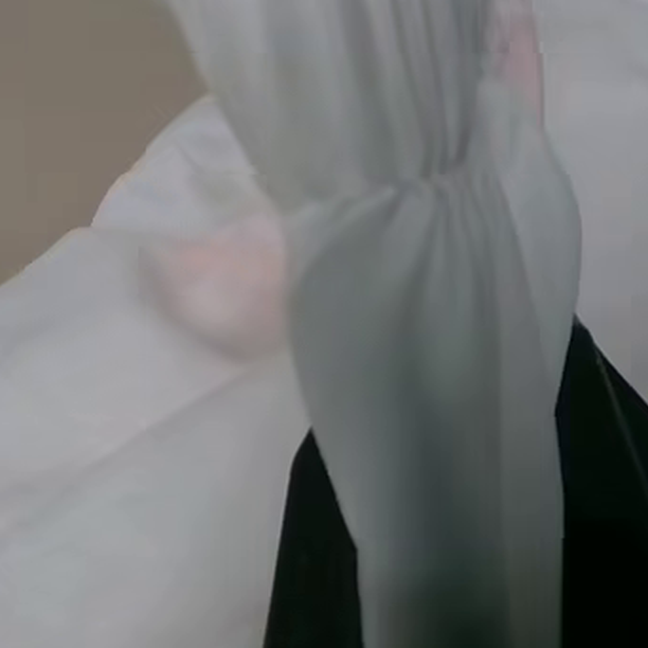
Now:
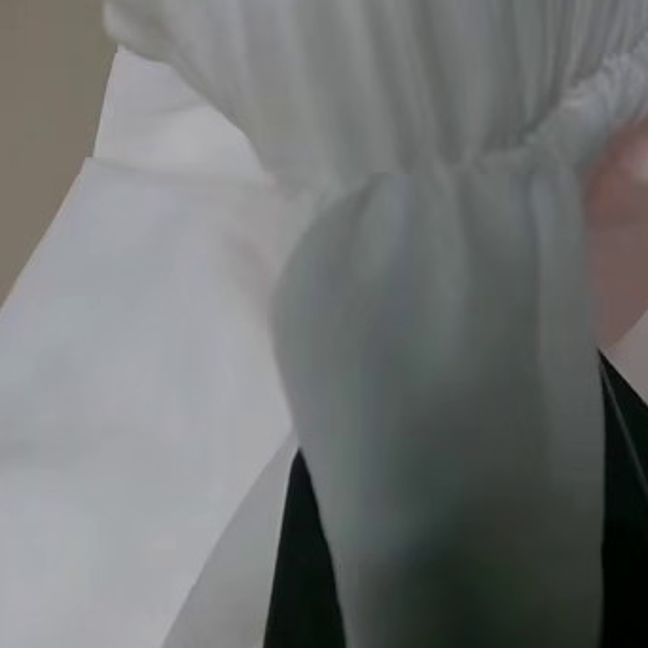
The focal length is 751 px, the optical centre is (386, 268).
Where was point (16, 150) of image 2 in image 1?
[20, 73]
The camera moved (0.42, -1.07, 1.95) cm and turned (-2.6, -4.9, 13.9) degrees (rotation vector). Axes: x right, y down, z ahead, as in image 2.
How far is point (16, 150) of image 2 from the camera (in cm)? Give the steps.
Same point in image 1: (20, 73)
Lens distortion: small
Corrected for the turn = (20, 73) rotated by (2.6, 4.9, -13.9) degrees = (54, 129)
Parallax in x = 54 − 16 = 38 px
Pixels from centre = 54 − 386 = -332 px
Depth = (focal length × move right − pixels from centre × move ahead) / parallax = (751 × 0.42 − (-332) × 1.95) / 38 = (315.42 − (-647.4)) / 38 = 962.82 / 38 = 25.3 cm
